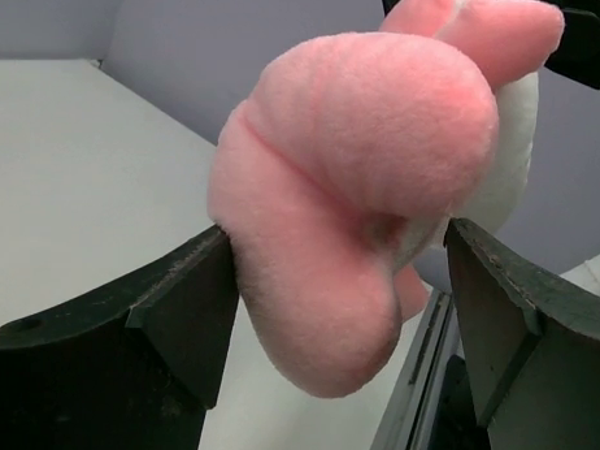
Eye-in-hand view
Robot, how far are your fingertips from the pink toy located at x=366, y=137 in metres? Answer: 0.04 m
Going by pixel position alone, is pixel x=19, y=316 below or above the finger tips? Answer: below
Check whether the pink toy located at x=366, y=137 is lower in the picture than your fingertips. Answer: no
